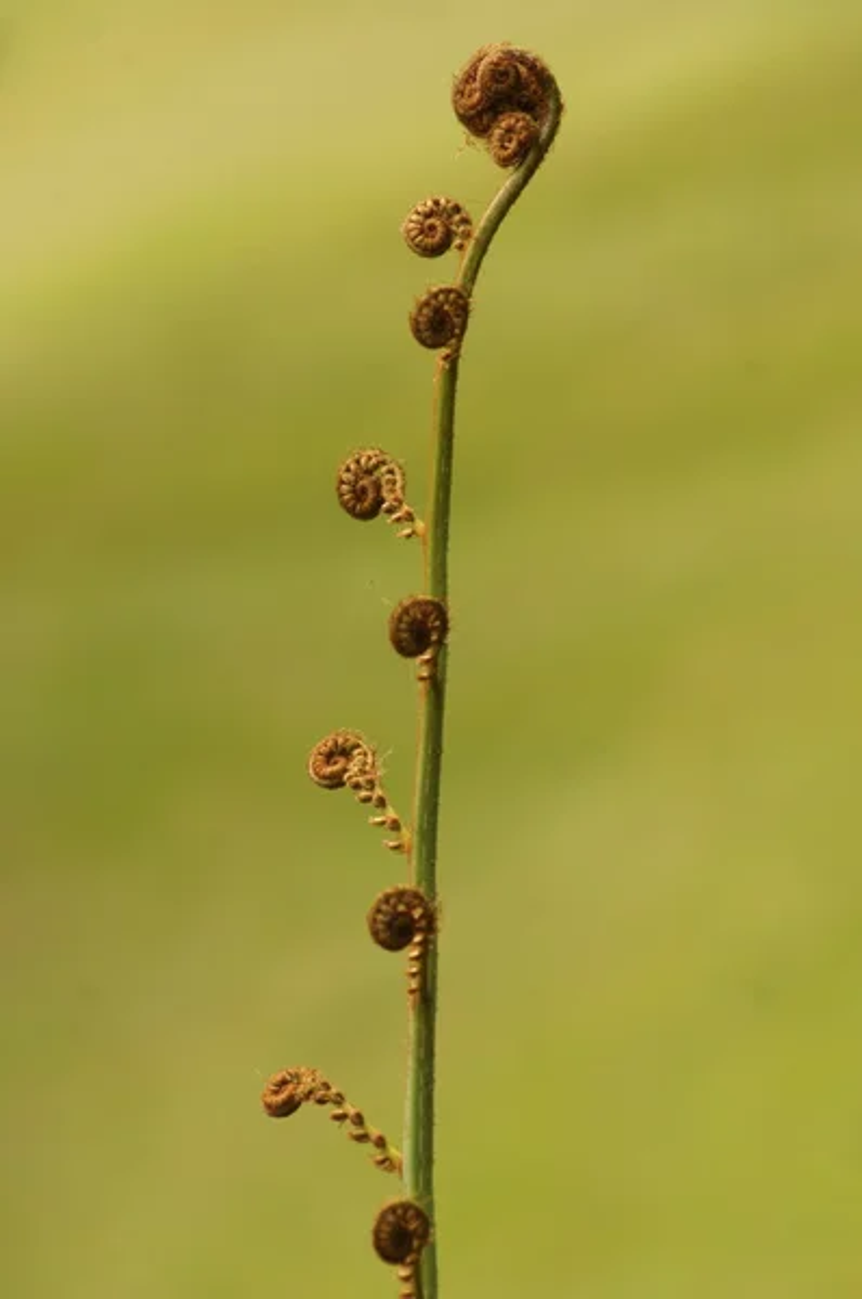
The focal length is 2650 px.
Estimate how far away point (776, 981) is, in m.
0.555
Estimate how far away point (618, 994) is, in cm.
56.3
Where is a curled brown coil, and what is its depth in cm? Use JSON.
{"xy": [343, 1111], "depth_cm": 44.2}
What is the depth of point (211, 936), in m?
0.582
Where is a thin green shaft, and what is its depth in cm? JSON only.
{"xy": [438, 702], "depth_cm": 44.8}
